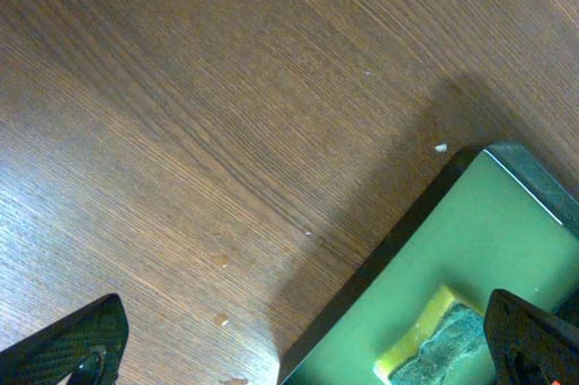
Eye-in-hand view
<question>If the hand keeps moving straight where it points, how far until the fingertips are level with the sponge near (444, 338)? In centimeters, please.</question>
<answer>roughly 13.8 cm</answer>
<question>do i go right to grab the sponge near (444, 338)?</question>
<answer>yep</answer>
